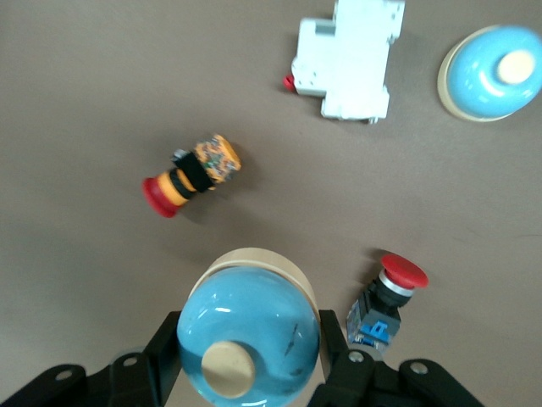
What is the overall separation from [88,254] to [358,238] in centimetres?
25.5

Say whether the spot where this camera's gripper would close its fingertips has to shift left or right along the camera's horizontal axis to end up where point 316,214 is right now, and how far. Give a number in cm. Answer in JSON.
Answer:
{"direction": "right", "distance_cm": 4.8}

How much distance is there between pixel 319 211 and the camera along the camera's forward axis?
280 millimetres

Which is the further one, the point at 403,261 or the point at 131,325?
the point at 131,325

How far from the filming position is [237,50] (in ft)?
0.854

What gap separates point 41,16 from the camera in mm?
272

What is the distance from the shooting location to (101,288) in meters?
0.322

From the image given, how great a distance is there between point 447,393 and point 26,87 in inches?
14.40

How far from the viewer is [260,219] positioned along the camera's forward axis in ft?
0.942

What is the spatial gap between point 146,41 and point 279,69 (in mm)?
112

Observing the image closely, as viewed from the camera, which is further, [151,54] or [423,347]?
[423,347]

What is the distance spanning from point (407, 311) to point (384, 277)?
62 mm

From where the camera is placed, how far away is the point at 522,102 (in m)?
0.217

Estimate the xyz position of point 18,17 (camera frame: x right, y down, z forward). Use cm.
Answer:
(-21.4, -15.8, 27.5)

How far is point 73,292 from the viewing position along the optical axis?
0.326 m

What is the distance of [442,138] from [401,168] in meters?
0.038

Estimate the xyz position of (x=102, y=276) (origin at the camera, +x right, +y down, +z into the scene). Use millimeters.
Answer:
(-167, 70, 319)

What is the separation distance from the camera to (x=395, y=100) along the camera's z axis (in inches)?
10.02

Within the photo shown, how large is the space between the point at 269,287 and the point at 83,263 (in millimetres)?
268

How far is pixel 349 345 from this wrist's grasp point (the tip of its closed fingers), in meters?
0.130

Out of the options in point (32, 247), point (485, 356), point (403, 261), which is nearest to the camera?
point (403, 261)

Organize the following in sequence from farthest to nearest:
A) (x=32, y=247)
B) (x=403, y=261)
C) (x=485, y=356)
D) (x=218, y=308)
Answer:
(x=32, y=247)
(x=485, y=356)
(x=403, y=261)
(x=218, y=308)

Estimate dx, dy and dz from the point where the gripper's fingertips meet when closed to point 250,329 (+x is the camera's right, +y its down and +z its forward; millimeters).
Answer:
(3, -15, -47)

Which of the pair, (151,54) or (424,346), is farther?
(424,346)

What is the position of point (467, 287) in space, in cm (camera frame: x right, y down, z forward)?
(16.7, 7.0, 27.8)

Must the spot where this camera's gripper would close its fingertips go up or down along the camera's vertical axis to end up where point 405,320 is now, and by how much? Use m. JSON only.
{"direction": "down", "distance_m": 0.044}

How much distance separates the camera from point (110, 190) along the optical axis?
0.298m
